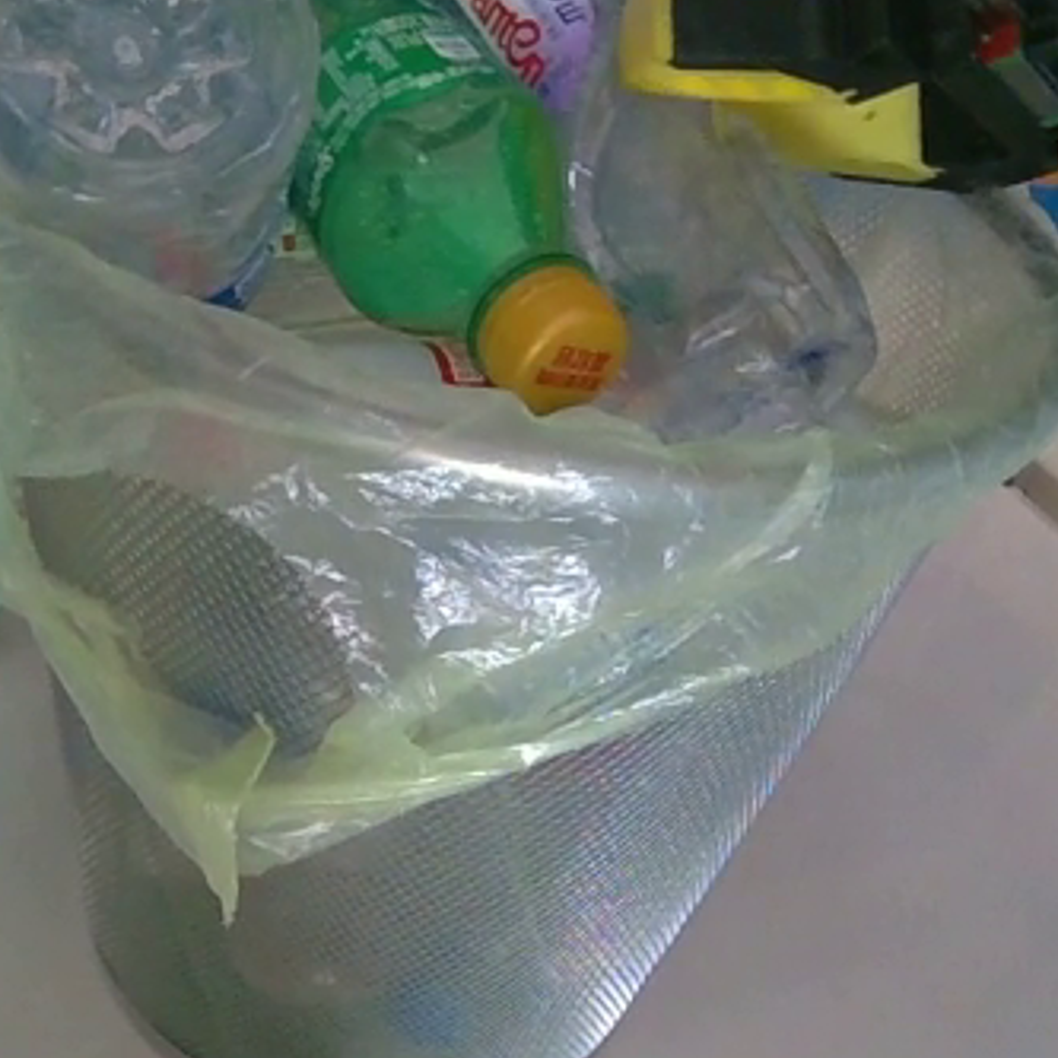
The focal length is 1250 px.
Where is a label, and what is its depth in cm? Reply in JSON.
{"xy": [529, 4], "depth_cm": 32.6}
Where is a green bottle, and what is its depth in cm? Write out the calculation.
Pixel: (430, 192)
Endpoints: (313, 229), (554, 141)
Apparent size = √((554 - 313)² + (229 - 141)²) = 257 px
Actual size ≈ 5.9 cm
Depth = focal length · actual size / apparent size = 1250 · 5.9 / 257 = 28.7 cm
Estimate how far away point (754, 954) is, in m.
0.494
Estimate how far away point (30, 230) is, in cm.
20.6
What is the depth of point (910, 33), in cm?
24.1
